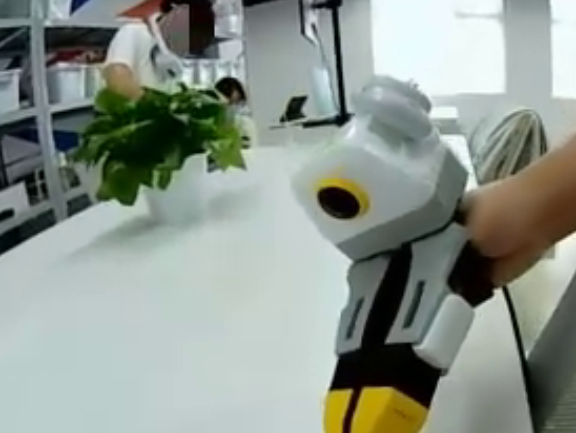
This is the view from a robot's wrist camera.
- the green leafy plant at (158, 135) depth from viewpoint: 84 cm
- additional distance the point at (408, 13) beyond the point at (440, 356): 489 cm
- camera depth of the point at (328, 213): 23 cm
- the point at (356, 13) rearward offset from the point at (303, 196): 505 cm
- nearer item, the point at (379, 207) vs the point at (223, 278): the point at (379, 207)
